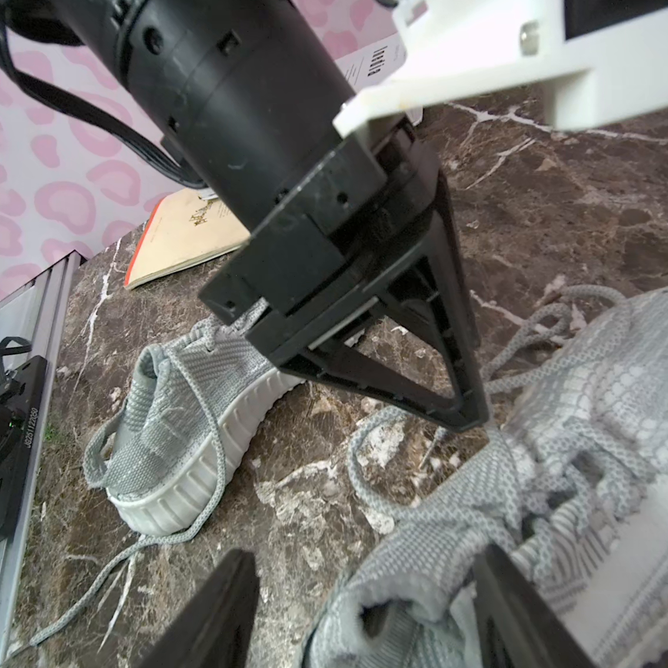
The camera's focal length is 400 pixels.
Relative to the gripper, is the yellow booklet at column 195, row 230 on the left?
Yes
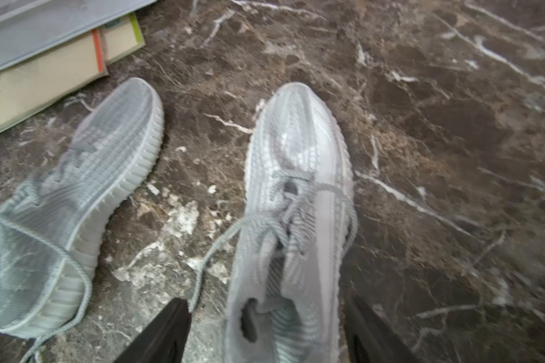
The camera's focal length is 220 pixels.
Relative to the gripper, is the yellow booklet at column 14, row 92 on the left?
Yes
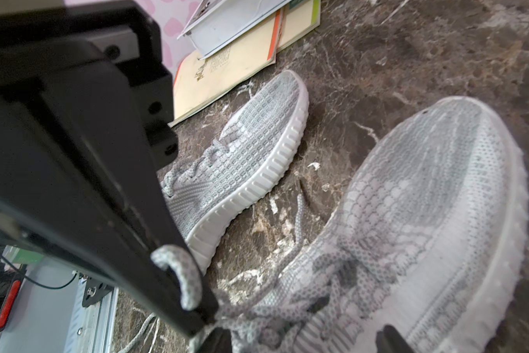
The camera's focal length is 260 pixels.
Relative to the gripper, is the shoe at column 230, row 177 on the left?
Yes
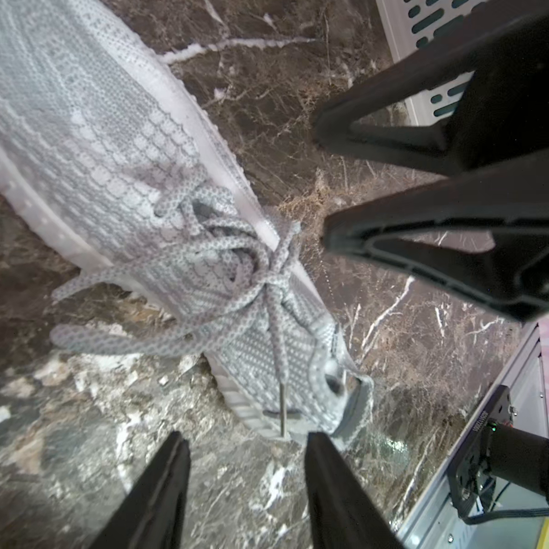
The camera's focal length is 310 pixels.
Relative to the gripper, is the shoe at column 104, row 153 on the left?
Yes
